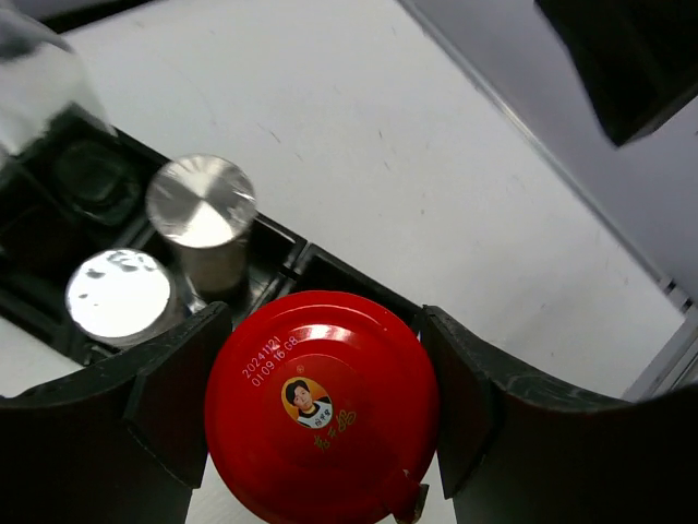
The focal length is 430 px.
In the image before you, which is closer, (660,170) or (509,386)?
(509,386)

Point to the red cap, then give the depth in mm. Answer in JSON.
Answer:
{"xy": [322, 405], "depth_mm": 97}

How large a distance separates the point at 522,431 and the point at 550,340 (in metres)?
0.463

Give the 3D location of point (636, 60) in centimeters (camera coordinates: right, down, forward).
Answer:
(10.1, -7.0, 14.5)

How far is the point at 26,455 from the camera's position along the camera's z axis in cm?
5.4

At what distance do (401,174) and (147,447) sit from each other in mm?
461

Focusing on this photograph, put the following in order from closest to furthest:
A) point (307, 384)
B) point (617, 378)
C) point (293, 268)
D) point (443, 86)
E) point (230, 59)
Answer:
point (307, 384) < point (293, 268) < point (617, 378) < point (230, 59) < point (443, 86)

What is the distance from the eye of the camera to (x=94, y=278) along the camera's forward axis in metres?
0.260

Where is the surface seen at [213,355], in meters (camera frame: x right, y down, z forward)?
(-0.036, 0.025, 0.121)

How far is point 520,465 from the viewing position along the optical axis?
6.3 cm

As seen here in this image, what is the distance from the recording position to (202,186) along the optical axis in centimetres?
28.4

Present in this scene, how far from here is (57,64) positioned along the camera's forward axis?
0.262 metres

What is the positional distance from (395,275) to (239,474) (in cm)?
37.6

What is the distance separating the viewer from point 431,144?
0.529 m

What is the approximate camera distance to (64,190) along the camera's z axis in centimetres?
34.1

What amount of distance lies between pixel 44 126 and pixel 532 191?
50.7 centimetres

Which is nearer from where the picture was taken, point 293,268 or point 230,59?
point 293,268

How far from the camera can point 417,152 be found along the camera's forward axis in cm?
52.1
